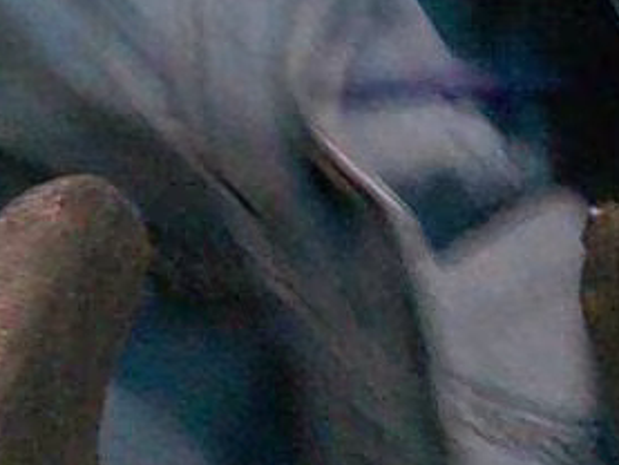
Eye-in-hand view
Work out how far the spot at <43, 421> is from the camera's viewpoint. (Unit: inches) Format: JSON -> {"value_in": 2.8}
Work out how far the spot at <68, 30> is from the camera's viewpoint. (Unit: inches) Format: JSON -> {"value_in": 6.1}
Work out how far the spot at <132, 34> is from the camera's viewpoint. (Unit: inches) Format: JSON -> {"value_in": 6.1}
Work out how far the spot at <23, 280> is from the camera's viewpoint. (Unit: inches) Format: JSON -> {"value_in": 2.9}
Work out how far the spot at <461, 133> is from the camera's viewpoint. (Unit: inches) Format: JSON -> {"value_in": 10.5}
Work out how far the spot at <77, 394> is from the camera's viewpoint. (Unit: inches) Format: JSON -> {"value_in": 3.1}
